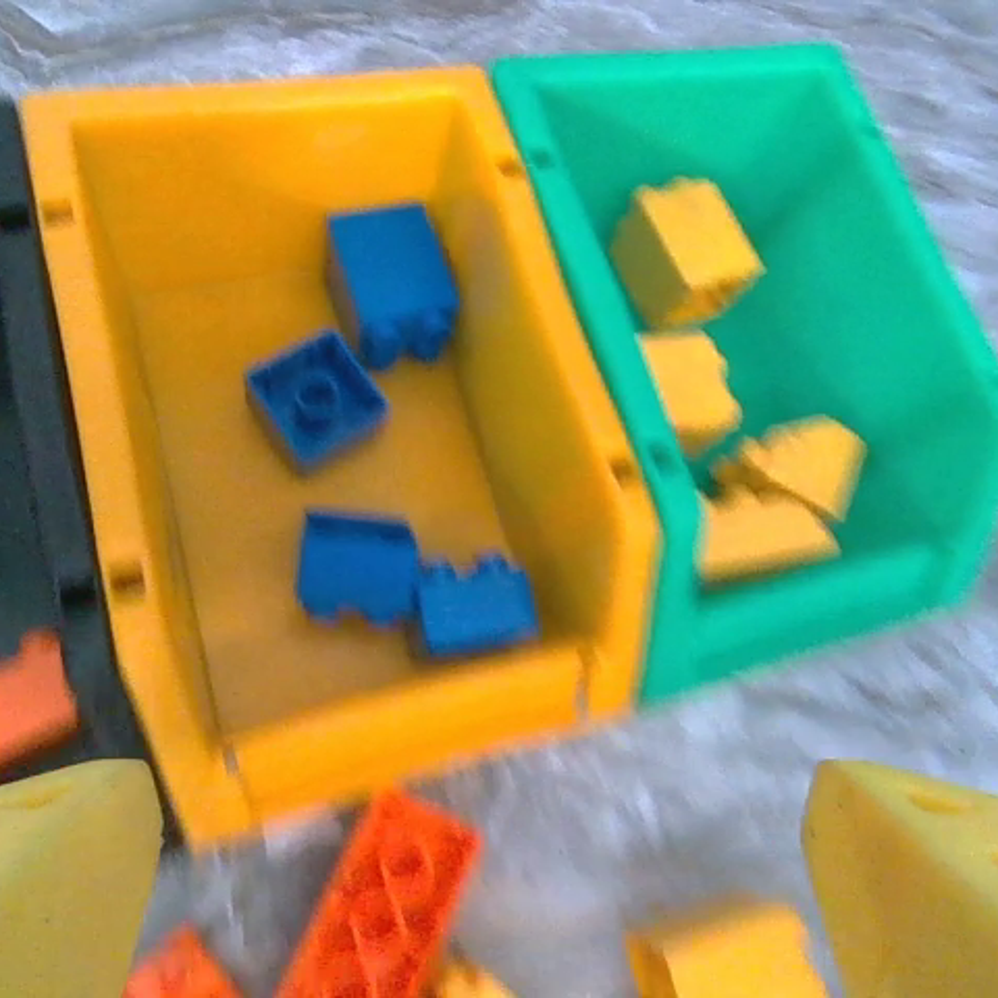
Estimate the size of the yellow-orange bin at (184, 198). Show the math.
Physical size: about 18.1 cm
Edge pixels: (226, 87), (442, 764)
Size in the image = sqrt((442 - 226)^2 + (764 - 87)^2) = 711 px
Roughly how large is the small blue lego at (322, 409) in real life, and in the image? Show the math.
Physical size: about 3.4 cm
Edge pixels: (284, 351), (347, 446)
Size in the image = sqrt((347 - 284)^2 + (446 - 351)^2) = 114 px
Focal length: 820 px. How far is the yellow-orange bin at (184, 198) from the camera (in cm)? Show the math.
Depth = focal length * physical size / size in the image = 820 * 18.1 / 711 = 20.9 cm
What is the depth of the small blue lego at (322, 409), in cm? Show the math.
Depth = focal length * physical size / size in the image = 820 * 3.4 / 114 = 24.5 cm
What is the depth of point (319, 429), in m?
0.245
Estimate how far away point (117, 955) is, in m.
0.084
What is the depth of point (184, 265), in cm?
25.4
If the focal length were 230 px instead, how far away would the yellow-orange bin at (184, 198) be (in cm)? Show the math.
Depth = focal length * physical size / size in the image = 230 * 18.1 / 711 = 5.9 cm
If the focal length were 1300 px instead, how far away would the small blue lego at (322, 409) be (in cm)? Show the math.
Depth = focal length * physical size / size in the image = 1300 * 3.4 / 114 = 38.8 cm
